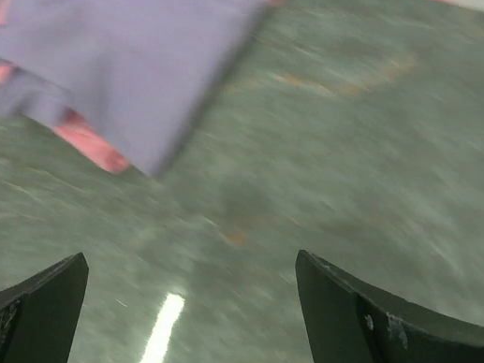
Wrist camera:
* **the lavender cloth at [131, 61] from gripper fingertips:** 0.215m
